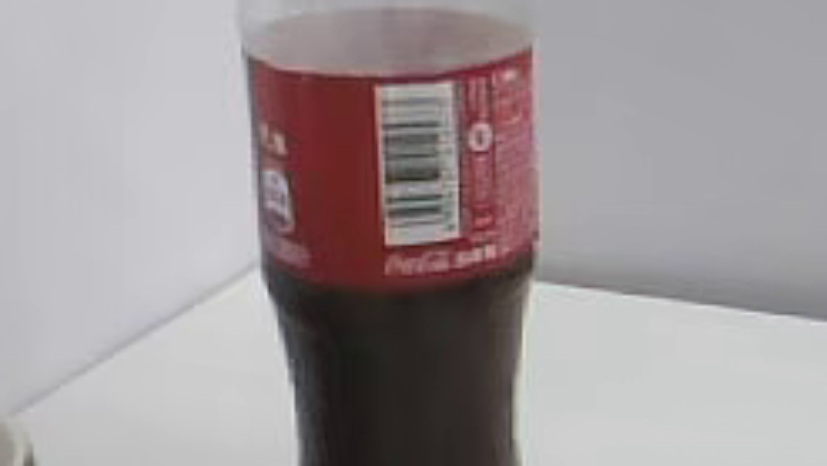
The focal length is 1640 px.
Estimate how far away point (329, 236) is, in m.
0.346
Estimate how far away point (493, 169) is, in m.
0.350
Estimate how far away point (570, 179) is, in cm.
69.6
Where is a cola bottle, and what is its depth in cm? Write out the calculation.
Location: (400, 357)
Edges: (263, 263), (534, 254)
Size in the image = sqrt((534 - 263)^2 + (263 - 254)^2) = 271 px
Real size: about 5.9 cm
Depth = focal length * real size / size in the image = 1640 * 5.9 / 271 = 35.7 cm
